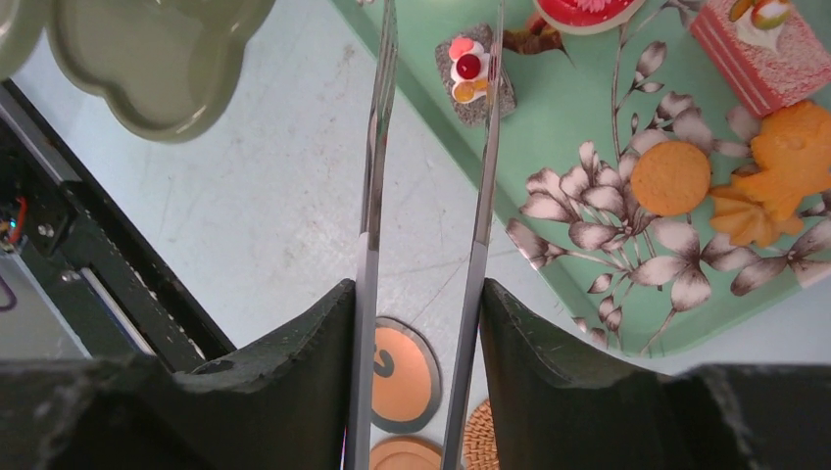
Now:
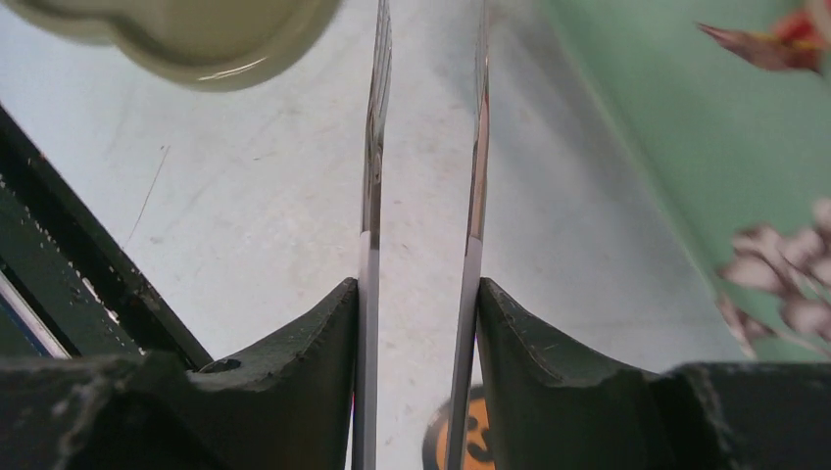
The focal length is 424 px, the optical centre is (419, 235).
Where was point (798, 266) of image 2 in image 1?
[575, 197]
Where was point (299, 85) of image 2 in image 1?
[240, 123]
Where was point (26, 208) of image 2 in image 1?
[102, 229]
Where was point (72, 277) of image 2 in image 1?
[129, 271]
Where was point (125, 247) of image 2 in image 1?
[156, 247]
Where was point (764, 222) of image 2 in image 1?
[546, 168]
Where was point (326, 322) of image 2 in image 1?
on the gripper
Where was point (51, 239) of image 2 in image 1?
[116, 248]
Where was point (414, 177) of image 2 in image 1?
[314, 173]
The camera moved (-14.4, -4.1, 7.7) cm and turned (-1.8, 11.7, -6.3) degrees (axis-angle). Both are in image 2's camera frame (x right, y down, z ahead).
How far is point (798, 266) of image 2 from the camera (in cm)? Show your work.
Same point in image 1: (575, 197)
Lens distortion: small
With the camera's turn undone = (575, 197) rotated by (1.8, -11.7, 6.3) degrees = (487, 198)
Disparity in x = 487 - 798 = -311 px
Pixels from centre = 487 - 419 = 68 px
Depth = (focal length * move right - pixels from centre * move ahead) / disparity = (424 * (-14.4) - 68 * 7.7) / (-311) = (-6105.6 - 523.6) / (-311) = -6629.2 / (-311) = 21.3 cm
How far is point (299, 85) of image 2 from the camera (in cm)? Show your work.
Same point in image 1: (240, 123)
Lens distortion: small
With the camera's turn undone = (240, 123) rotated by (1.8, -11.7, 6.3) degrees = (141, 68)
Disparity in x = 141 - 299 = -158 px
Pixels from centre = 141 - 419 = -278 px
Depth = (focal length * move right - pixels from centre * move ahead) / disparity = (424 * (-14.4) - (-278) * 7.7) / (-158) = (-6105.6 - (-2140.6)) / (-158) = -3965 / (-158) = 25.1 cm
